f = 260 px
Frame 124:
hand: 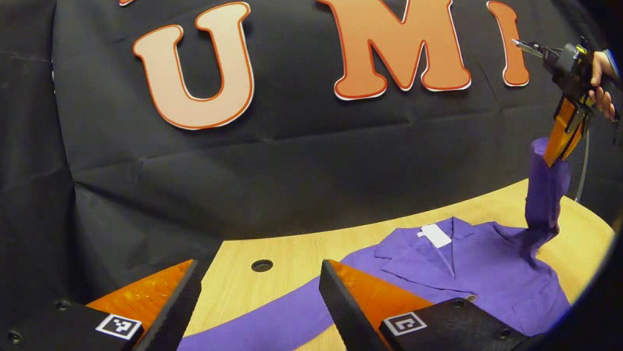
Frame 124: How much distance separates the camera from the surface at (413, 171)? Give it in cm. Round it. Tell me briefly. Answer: Maybe 71 cm.
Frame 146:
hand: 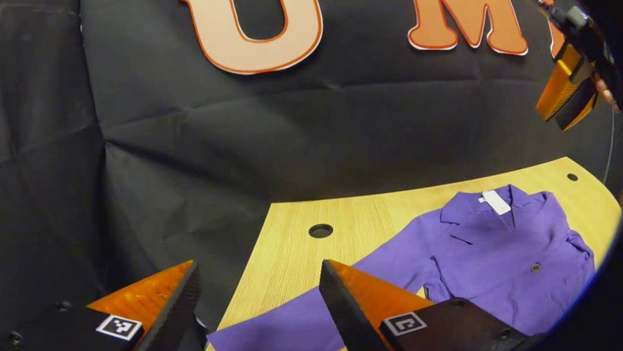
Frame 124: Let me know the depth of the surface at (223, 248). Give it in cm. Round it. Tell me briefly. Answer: About 76 cm from the camera.
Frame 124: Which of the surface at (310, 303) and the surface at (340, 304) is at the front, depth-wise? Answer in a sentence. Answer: The surface at (340, 304) is closest.
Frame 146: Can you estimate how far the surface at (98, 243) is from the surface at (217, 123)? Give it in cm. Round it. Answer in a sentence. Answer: My estimate is 54 cm.
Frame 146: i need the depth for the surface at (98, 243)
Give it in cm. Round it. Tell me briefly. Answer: Roughly 50 cm from the viewpoint.
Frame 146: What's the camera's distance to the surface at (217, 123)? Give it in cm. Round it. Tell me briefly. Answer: 59 cm.
